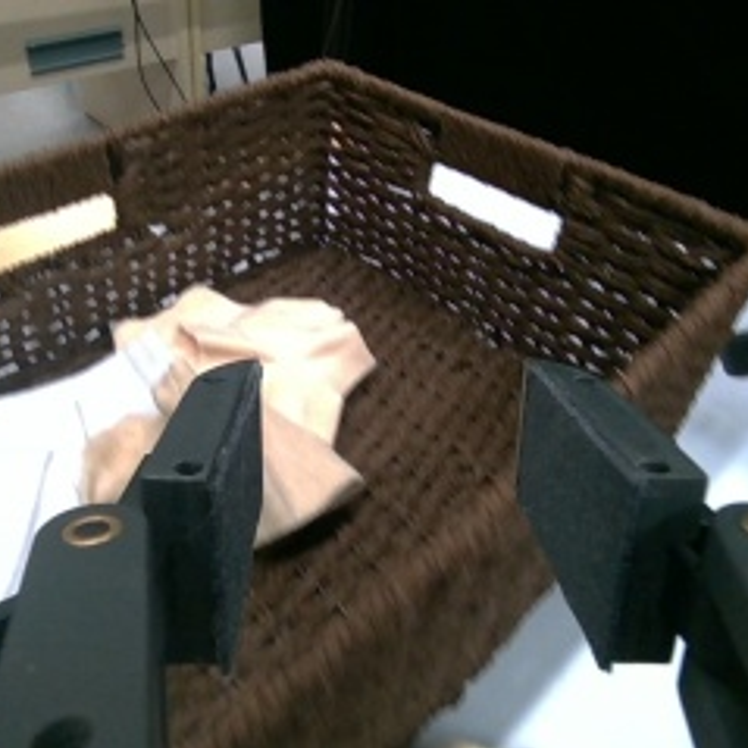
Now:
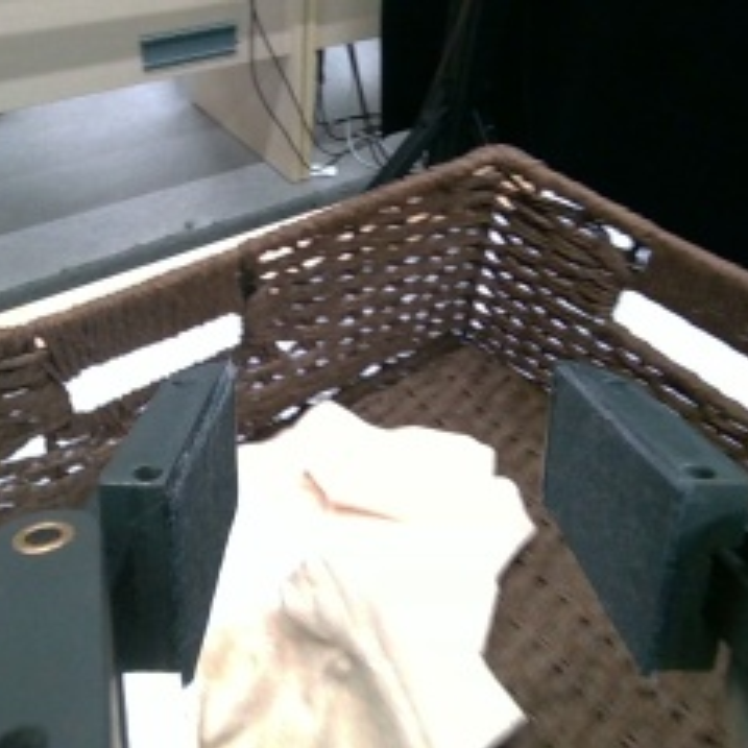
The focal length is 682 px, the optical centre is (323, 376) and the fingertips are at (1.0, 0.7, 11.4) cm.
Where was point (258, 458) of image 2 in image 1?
[142, 331]
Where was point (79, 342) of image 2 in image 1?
out of view
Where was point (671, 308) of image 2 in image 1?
[465, 171]
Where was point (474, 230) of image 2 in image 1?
[315, 136]
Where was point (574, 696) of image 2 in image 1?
[407, 475]
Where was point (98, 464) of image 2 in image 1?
out of view
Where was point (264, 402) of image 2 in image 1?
[142, 279]
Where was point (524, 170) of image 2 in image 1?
[349, 80]
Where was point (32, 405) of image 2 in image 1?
out of view
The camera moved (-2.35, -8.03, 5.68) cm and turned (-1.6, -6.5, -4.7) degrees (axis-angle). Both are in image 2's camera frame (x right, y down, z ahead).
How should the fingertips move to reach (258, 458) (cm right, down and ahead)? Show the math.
Same point in image 1: (142, 331)
Lens distortion: small
With the camera's turn undone = (142, 331) rotated by (1.6, 6.5, 4.7) degrees = (227, 302)
Disparity in y = 302 - 458 = -156 px
Pixels from centre = 302 - 376 = -74 px
Depth = (focal length * move down - pixels from centre * move ahead) / disparity = (682 * (-8.03) - (-74) * 5.68) / (-156) = (-5476.46 - (-420.32)) / (-156) = -5056.14 / (-156) = 32.4 cm
Right of the camera = (x - centre x) * depth / focal length = (258 - 323) * 32.4 / 682 = -3.1 cm
Down from the camera = (y - centre y) * depth / focal length = (458 - 376) * 32.4 / 682 = 3.9 cm
Offset = (right, down, depth) - fingertips = (-3.1, 3.9, 32.4) - (1.0, 0.7, 11.4) = (-4.1, 3.2, 21.0) cm
Would the fingertips close on that exact spot? no
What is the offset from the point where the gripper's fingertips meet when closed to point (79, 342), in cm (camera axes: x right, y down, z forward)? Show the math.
Same point in image 1: out of view, so can't triangulate
Depth by eye: about 24.9 cm
Right of the camera = (x - centre x) * depth / focal length = (79 - 323) * 24.9 / 682 = -8.9 cm
Down from the camera = (y - centre y) * depth / focal length = (342 - 376) * 24.9 / 682 = -1.2 cm
Offset = (right, down, depth) - fingertips = (-8.9, -1.2, 24.9) - (1.0, 0.7, 11.4) = (-9.9, -1.9, 13.5) cm
Would the fingertips close on that exact spot? no
